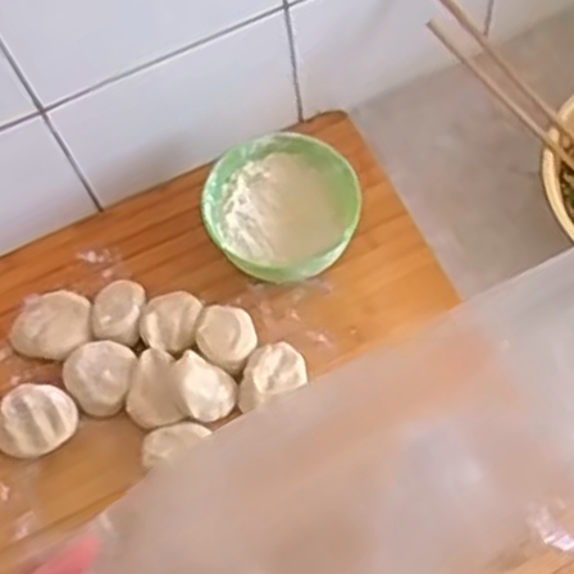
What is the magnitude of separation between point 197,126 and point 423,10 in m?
0.223

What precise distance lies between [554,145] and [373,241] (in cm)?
18.3

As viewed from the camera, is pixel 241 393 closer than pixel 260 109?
Yes

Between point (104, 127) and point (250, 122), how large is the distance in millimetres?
127

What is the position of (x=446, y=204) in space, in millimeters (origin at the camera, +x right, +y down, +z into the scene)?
(152, -78, 828)

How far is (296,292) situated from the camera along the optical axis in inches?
30.19

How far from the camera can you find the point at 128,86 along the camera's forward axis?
0.791 meters

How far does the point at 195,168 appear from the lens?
823mm

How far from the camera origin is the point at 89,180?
80.5cm

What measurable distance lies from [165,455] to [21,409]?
0.120 meters

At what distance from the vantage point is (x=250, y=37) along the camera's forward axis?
2.610 ft

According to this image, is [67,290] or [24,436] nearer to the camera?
[24,436]

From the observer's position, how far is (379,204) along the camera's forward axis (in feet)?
2.615

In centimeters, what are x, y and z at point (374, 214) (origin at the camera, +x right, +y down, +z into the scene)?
(8.0, -6.4, 79.3)

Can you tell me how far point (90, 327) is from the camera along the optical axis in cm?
74.8

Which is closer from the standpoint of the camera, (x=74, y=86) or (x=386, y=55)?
(x=74, y=86)

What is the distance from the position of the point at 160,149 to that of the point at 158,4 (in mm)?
153

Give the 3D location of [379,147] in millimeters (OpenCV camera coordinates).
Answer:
(91, -133, 859)

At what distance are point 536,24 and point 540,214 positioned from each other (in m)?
0.216

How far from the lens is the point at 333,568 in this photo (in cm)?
65.2

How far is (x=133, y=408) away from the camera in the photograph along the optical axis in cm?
71.1
